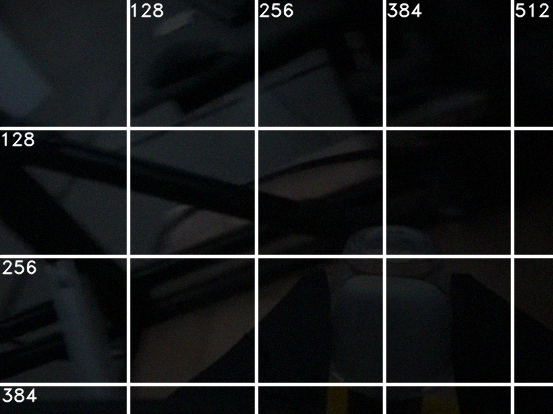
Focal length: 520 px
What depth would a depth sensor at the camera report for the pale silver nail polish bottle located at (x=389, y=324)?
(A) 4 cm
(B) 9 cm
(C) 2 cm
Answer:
B
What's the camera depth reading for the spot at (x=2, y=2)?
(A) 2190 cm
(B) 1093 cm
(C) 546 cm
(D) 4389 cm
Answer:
C
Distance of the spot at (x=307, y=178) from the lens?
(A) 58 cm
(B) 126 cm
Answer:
A
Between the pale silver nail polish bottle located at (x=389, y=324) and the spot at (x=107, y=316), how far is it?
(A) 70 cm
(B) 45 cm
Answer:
B
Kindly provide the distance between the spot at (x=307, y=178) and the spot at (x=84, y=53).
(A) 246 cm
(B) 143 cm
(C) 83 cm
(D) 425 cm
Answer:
D
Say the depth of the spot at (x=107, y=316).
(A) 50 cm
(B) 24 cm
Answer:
A
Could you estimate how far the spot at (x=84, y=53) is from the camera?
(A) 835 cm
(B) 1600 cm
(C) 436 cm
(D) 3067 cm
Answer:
C
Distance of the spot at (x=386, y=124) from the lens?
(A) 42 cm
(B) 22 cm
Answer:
B
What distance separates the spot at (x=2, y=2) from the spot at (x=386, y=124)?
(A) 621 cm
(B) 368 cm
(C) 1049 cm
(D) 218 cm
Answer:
A
